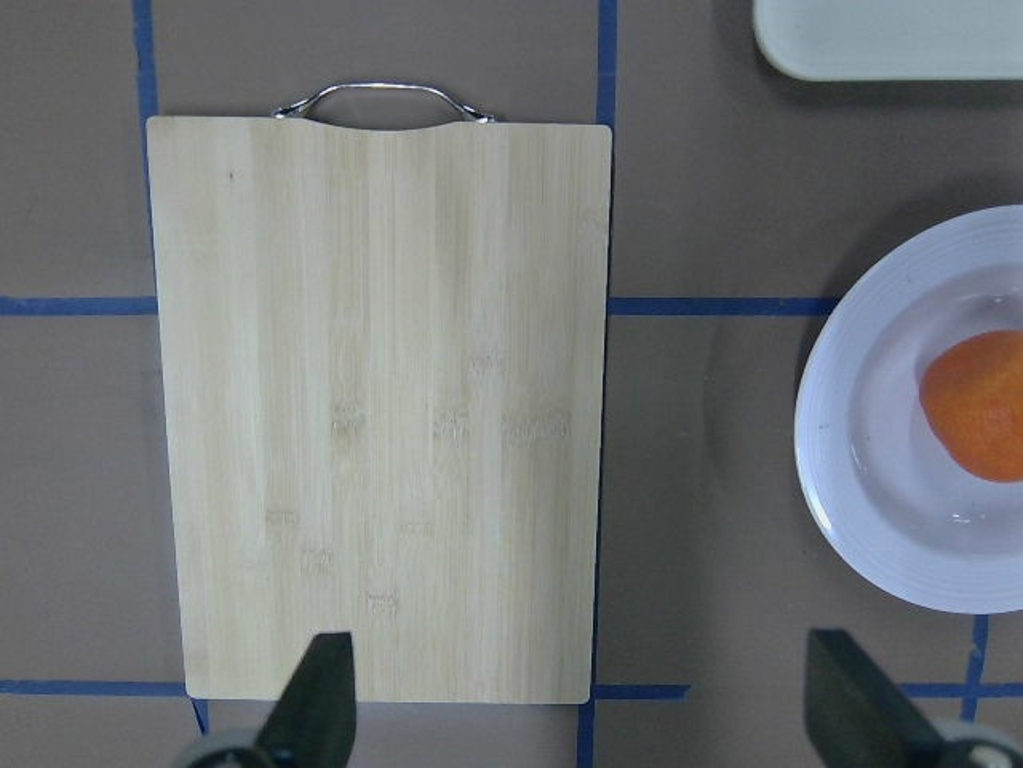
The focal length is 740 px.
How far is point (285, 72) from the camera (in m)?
0.391
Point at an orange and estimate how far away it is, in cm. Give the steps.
Location: (971, 388)
Endpoints: (971, 338), (971, 472)
Span in the image = 472 − 338 = 134 px
Physical span ≈ 7.2 cm
Distance = focal length × physical span ÷ span in the image = 740 × 7.2 ÷ 134 = 39.8 cm
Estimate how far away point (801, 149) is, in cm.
39.8
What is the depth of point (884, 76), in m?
0.384
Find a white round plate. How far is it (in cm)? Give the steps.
Location: (932, 532)
Endpoints: (908, 242), (908, 600)
Span in the image = 600 − 242 = 358 px
Physical span ≈ 19.7 cm
Distance = focal length × physical span ÷ span in the image = 740 × 19.7 ÷ 358 = 40.7 cm
